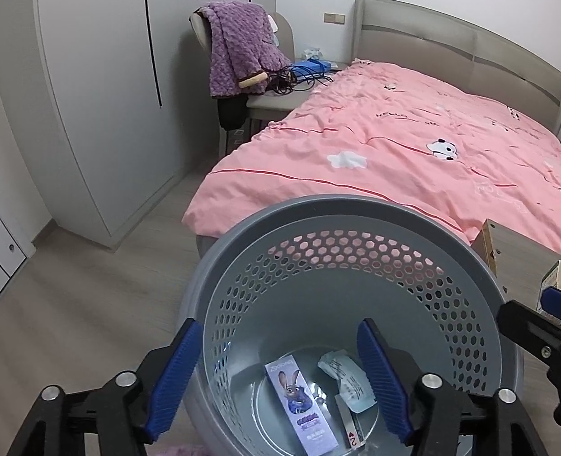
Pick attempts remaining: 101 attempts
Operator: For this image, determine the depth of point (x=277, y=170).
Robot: ~518 millimetres.
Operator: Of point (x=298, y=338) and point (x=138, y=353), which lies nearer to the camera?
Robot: Point (x=298, y=338).
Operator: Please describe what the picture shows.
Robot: The picture shows a grey perforated basket holding a few small items, with black and blue gripper fingers in front of it and a pink-covered bed, a chair and a grey cabinet behind it.
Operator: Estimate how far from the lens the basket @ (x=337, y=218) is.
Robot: ~267 millimetres.
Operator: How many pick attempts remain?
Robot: There are 101 pick attempts remaining.
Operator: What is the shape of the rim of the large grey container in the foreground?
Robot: Round
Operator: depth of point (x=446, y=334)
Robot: ~236 millimetres.
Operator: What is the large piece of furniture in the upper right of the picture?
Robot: It is a bed with a pink cover.
